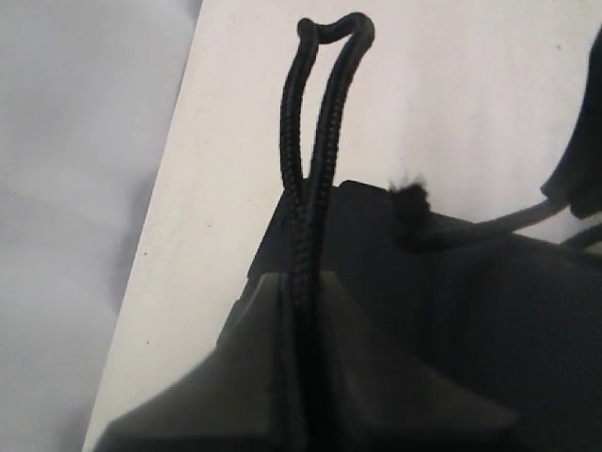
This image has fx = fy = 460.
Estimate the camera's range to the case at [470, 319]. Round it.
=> 16 centimeters.
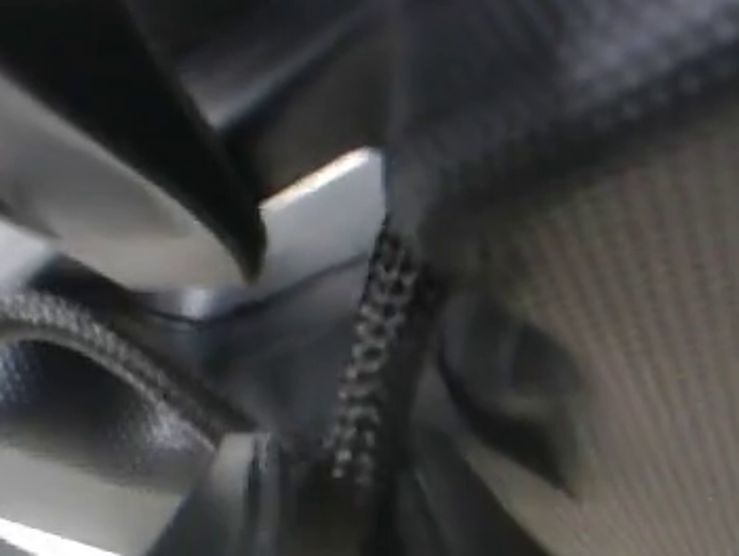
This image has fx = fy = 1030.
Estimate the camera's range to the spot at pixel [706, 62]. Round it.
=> 7 centimeters.
